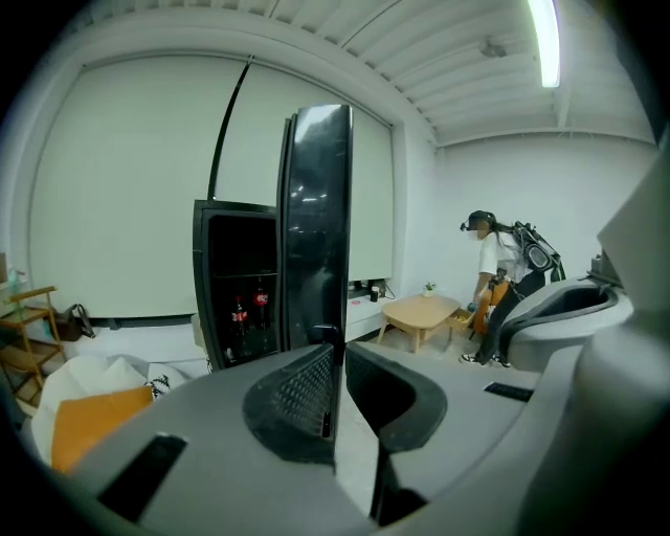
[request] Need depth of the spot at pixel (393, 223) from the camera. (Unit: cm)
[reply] 176.4
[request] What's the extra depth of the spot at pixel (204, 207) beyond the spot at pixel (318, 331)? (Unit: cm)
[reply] 15.2
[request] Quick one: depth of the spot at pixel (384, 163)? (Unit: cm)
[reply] 160.4
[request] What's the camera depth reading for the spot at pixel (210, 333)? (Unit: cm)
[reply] 28.7
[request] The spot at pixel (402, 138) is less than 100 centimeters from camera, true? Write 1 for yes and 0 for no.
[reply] 0
